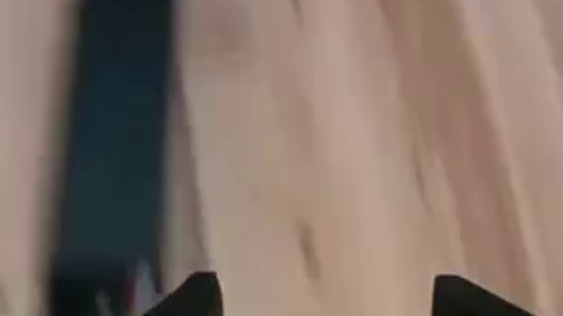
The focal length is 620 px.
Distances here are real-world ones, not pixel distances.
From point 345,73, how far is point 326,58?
14 millimetres

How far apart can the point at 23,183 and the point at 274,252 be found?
129 millimetres

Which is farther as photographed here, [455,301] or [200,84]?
[200,84]

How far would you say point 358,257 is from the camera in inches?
12.52

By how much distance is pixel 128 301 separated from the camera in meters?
0.29

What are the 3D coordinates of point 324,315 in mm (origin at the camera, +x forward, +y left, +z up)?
(305, -21, -79)

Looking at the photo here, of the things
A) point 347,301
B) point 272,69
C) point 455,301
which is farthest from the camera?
point 272,69

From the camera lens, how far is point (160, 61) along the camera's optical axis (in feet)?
1.11

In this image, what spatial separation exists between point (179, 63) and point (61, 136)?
74 millimetres

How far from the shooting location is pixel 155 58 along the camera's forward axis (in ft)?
1.11

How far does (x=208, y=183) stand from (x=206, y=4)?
10.7 cm

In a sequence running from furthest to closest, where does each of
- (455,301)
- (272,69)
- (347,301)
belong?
(272,69) → (347,301) → (455,301)

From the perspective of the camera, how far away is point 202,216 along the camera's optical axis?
31.3 centimetres

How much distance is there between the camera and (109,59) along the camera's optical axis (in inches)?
13.18

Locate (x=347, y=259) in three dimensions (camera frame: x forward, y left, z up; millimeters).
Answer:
(317, -34, -53)

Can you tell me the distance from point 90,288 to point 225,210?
76 millimetres

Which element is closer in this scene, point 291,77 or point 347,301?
point 347,301

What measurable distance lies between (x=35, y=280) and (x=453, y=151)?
23.1 centimetres

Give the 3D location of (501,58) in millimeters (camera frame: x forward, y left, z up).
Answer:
(376, -132, 60)

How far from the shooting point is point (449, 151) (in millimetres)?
348

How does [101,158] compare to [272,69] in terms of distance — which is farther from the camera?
[272,69]

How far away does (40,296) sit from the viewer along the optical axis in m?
0.29

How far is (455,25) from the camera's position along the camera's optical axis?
0.38 m
